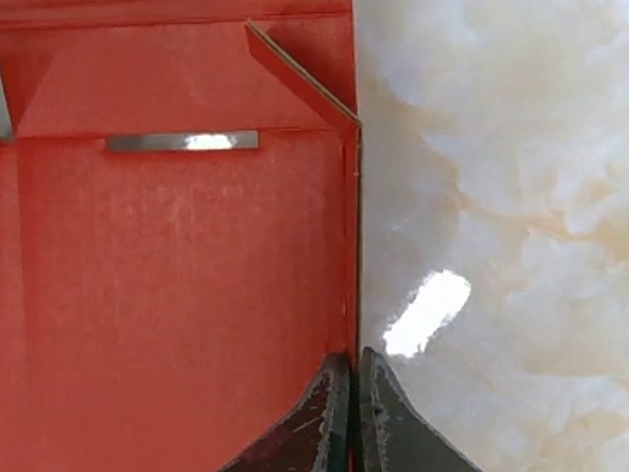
<question>what is distance of the spot at pixel [380, 30] to the camera
(in centimetres) Roughly is fine.</question>
<answer>18 cm.</answer>
<question>Checking: how far is the spot at pixel [129, 179] from my camera right now? (in centimetres) Roughly is fine.</question>
<answer>17 cm.</answer>
<question>The spot at pixel [318, 297] — depth? (in centimetres) Roughly is fine.</question>
<answer>17 cm.</answer>
<question>Looking at this photo, what's the depth of the spot at pixel [119, 129]? (in centimetres) Roughly is fine.</question>
<answer>17 cm.</answer>
<question>Distance of the spot at pixel [380, 102] from the lens? (in centimetres) Roughly is fine.</question>
<answer>18 cm.</answer>
<question>how far is it the spot at pixel [380, 102] to the spot at pixel [318, 297]
(in centimetres) Roughly is fine.</question>
<answer>5 cm.</answer>
<question>what is distance of the spot at pixel [205, 69] to the camera
(in centimetres) Roughly is fine.</question>
<answer>17 cm.</answer>
